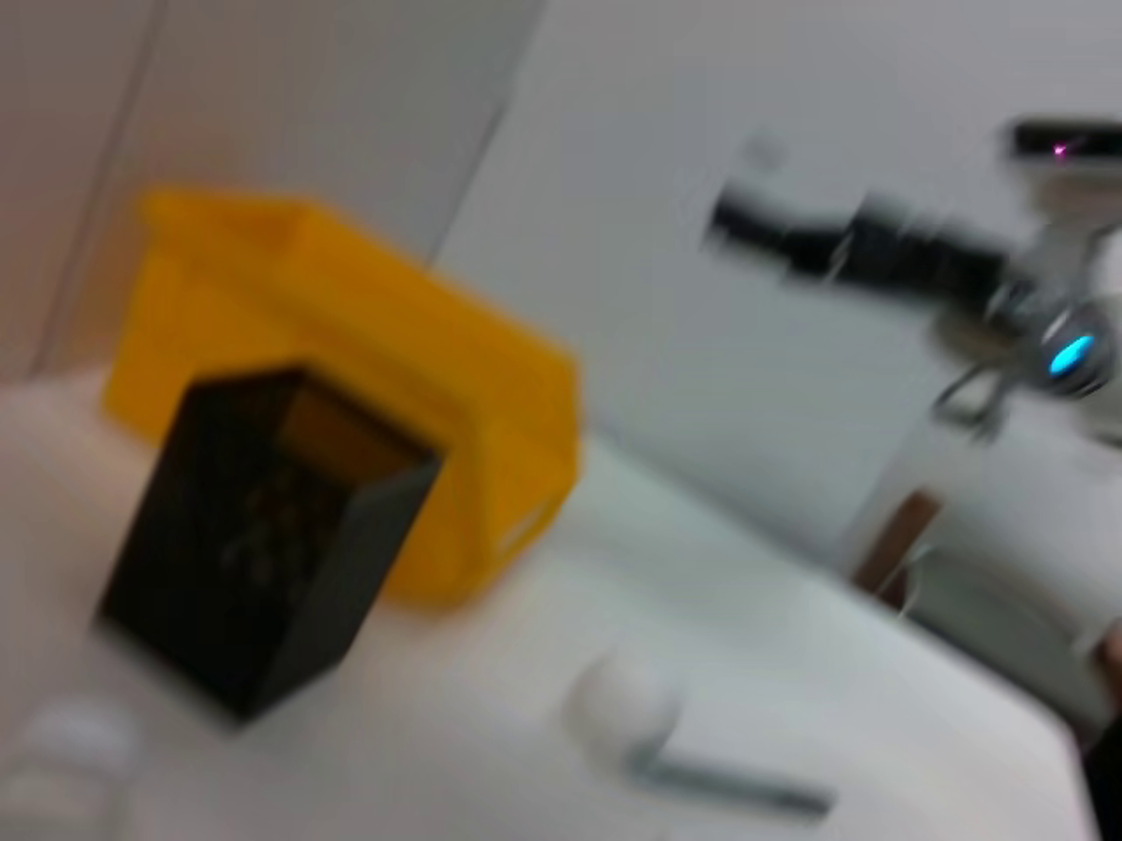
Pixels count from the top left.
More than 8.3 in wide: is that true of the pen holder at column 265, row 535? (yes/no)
no
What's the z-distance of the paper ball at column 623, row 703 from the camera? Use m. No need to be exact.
about 0.46 m
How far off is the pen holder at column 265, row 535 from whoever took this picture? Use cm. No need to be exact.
about 36 cm
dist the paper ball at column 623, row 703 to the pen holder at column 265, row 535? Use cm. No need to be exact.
about 18 cm
